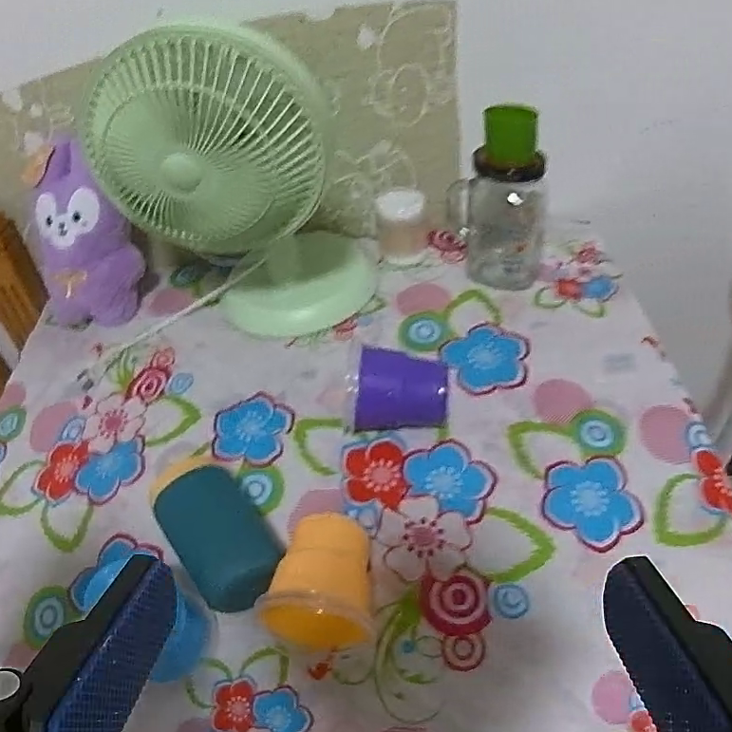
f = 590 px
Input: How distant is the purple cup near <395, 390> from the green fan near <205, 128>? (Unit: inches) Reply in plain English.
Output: From the green fan near <205, 128> to the purple cup near <395, 390> it is 9.7 in.
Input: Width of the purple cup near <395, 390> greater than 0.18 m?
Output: no
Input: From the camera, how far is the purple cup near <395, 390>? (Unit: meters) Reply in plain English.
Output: Relative to the camera, the purple cup near <395, 390> sits at a depth of 0.451 m.
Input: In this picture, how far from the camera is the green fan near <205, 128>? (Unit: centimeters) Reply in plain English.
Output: The green fan near <205, 128> sits 37.4 cm from the camera.
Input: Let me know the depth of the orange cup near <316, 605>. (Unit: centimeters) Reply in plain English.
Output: The range from the camera to the orange cup near <316, 605> is 31.5 cm.
